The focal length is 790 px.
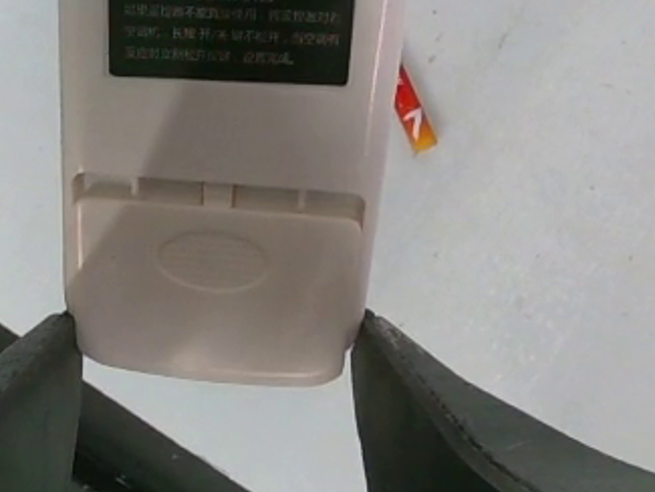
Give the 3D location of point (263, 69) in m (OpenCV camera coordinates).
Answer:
(-0.010, -0.028, 0.123)

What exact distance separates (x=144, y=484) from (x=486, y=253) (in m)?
0.19

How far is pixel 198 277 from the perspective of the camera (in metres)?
0.13

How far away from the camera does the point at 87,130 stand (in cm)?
12.5

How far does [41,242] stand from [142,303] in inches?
9.06

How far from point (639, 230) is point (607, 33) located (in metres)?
0.08

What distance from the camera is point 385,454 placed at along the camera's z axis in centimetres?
12.0

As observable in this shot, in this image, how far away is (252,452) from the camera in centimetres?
35.1

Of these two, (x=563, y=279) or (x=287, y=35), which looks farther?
(x=563, y=279)

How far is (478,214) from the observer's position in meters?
0.34

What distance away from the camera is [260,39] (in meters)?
0.12

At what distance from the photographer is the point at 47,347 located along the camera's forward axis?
0.12 meters

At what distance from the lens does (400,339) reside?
13.2cm

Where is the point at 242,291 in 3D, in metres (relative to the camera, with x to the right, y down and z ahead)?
(-0.015, 0.008, 0.136)

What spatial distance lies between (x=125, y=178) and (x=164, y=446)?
25.2cm

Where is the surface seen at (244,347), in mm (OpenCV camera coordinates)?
(-15, 18, 140)

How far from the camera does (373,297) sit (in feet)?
1.13

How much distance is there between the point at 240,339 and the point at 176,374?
0.01 metres

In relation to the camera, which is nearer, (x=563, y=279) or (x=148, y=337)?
(x=148, y=337)

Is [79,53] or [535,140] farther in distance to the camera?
[535,140]

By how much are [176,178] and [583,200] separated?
0.809 feet
